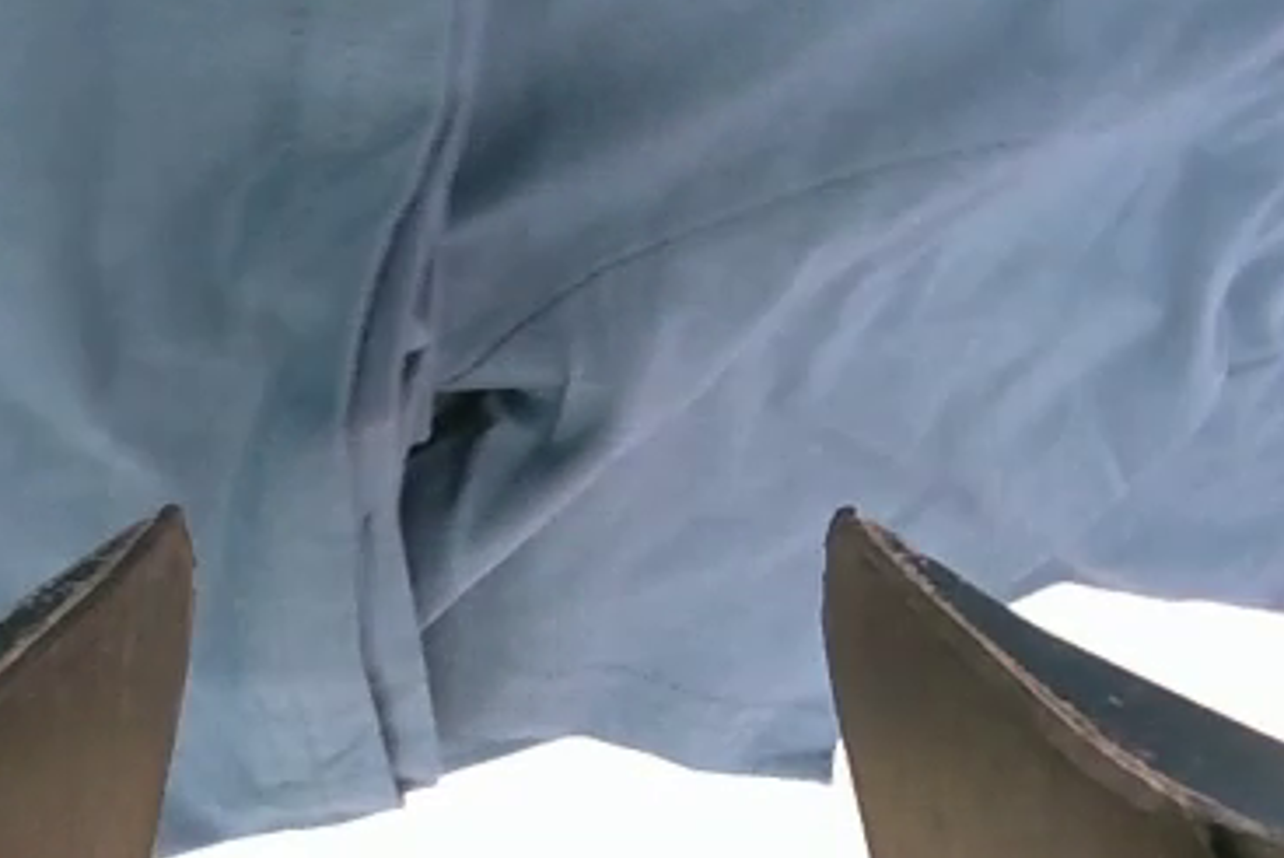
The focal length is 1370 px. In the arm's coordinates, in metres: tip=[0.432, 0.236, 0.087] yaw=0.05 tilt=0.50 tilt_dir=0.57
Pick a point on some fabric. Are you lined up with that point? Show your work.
Fabric: pixel (516, 61)
Going straight down, the gripper lands at: (325, 291)
Gap right in the image ~ 0.031 m
Gap up in the image ~ 0.027 m
Image right, in the arm's axes = (cos(yaw), sin(yaw)) = (cos(0.05), sin(0.05)) = (0.999, 0.050)
Image up, in the arm's axes = (-sin(yaw), cos(yaw)) = (-0.050, 0.999)
Move = gap right * image right + gap up * image up = 0.031 * (0.999, 0.050) + 0.027 * (-0.050, 0.999) = (0.030, 0.029) m
Goal = tip + move = (0.432, 0.236) + (0.030, 0.029) = (0.462, 0.265) m
Length of the move = sqrt(0.030**2 + 0.029**2) = 0.042 m
Lined up (within 0.02 m)? 0.042 >= 0.02, so no
